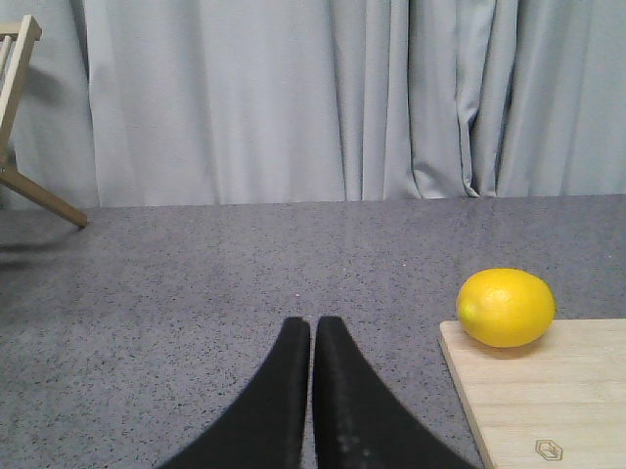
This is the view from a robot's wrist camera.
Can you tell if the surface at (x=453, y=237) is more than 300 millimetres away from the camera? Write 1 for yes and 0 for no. 1
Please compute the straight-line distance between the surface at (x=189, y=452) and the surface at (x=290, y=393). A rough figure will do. I'd say 21 millimetres.
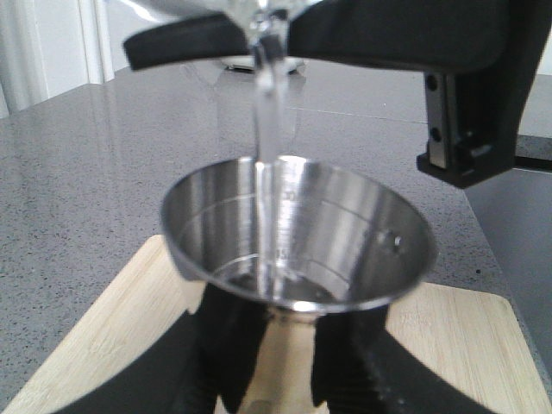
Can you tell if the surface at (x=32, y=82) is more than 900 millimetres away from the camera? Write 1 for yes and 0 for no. 0
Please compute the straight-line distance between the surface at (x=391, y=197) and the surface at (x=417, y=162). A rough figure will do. I'd say 50 millimetres.
